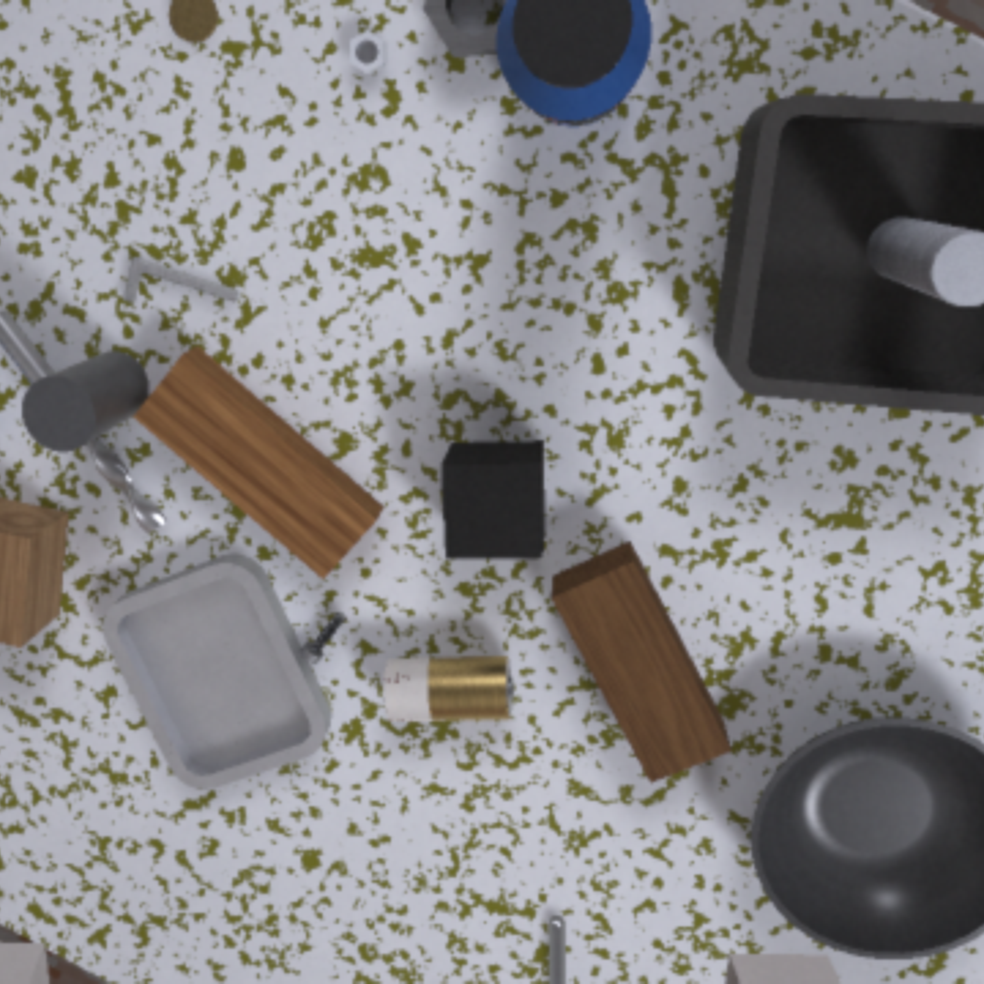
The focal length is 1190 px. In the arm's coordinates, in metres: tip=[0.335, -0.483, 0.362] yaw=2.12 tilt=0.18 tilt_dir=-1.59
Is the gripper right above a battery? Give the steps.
Battery: pixel (449, 690)
Where the gripper would land: (517, 431)
Offset right in the picture ≈ -0.021 m
Offset up in the picture ≈ -0.102 m
Picture right, in the arm's axes = (cos(yaw), sin(yaw)) = (cos(2.12), sin(2.12)) = (-0.522, 0.853)
Picture up, in the arm's axes = (-sin(yaw), cos(yaw)) = (-0.853, -0.522)
Move = offset right · picture right + offset up · picture up = -0.021 · (-0.522, 0.853) + (-0.102) · (-0.853, -0.522) = (0.098, 0.035) m
Target = tip + move = (0.335, -0.483) + (0.098, 0.035) = (0.433, -0.448) m
Distance to move = √(0.098² + 0.035²) = 0.104 m
Lined up (within 0.02 m)? 0.104 ≥ 0.02, so no
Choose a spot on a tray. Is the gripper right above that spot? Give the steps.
Tray: pixel (867, 184)
Where the gripper would land: (517, 431)
Offset right in the picture ≈ 0.119 m
Offset up in the picture ≈ 0.097 m
Picture right, in the arm's axes = (cos(yaw), sin(yaw)) = (cos(2.12), sin(2.12)) = (-0.522, 0.853)
Picture up, in the arm's axes = (-sin(yaw), cos(yaw)) = (-0.853, -0.522)
Move = offset right · picture right + offset up · picture up = 0.119 · (-0.522, 0.853) + 0.097 · (-0.853, -0.522) = (-0.145, 0.051) m
Target = tip + move = (0.335, -0.483) + (-0.145, 0.051) = (0.190, -0.432) m
Distance to move = √((-0.145)² + 0.051²) = 0.154 m
Lined up (within 0.02 m)? 0.154 ≥ 0.02, so no
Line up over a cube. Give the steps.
Cube: pixel (493, 498)
Where the gripper would land: (517, 431)
Offset right in the picture ≈ -0.007 m
Offset up in the picture ≈ -0.017 m
Picture right, in the arm's axes = (cos(yaw), sin(yaw)) = (cos(2.12), sin(2.12)) = (-0.522, 0.853)
Picture up, in the arm's axes = (-sin(yaw), cos(yaw)) = (-0.853, -0.522)
Move = offset right · picture right + offset up · picture up = -0.007 · (-0.522, 0.853) + (-0.017) · (-0.853, -0.522) = (0.018, 0.003) m
Target = tip + move = (0.335, -0.483) + (0.018, 0.003) = (0.353, -0.480) m
Distance to move = √(0.018² + 0.003²) = 0.018 m
Lined up to begin with (within 0.02 m)? 0.018 < 0.02, so yes
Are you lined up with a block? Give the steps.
Block: pixel (640, 662)
Where the gripper would land: (517, 431)
Offset right in the picture ≈ 0.052 m
Offset up in the picture ≈ -0.083 m
Picture right, in the arm's axes = (cos(yaw), sin(yaw)) = (cos(2.12), sin(2.12)) = (-0.522, 0.853)
Picture up, in the arm's axes = (-sin(yaw), cos(yaw)) = (-0.853, -0.522)
Move = offset right · picture right + offset up · picture up = 0.052 · (-0.522, 0.853) + (-0.083) · (-0.853, -0.522) = (0.044, 0.088) m
Target = tip + move = (0.335, -0.483) + (0.044, 0.088) = (0.379, -0.395) m
Distance to move = √(0.044² + 0.088²) = 0.098 m
Lined up (within 0.02 m)? 0.098 ≥ 0.02, so no
